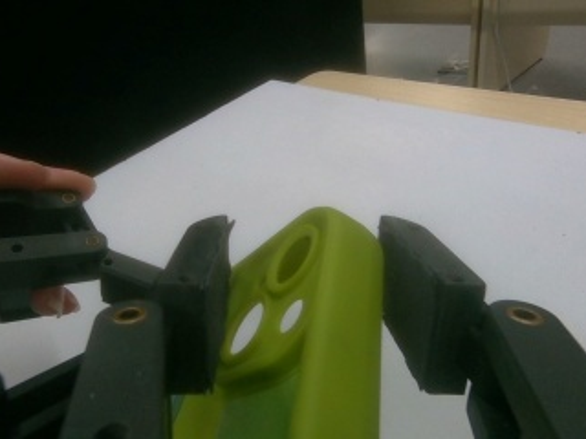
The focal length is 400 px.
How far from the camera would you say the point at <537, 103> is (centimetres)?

42.3 cm

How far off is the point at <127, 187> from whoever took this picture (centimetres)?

42.0 cm

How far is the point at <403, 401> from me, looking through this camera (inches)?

7.8 in

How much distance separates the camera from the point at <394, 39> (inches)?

100.9 in

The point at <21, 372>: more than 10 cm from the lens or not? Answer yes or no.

yes

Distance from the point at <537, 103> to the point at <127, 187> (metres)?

0.438 m

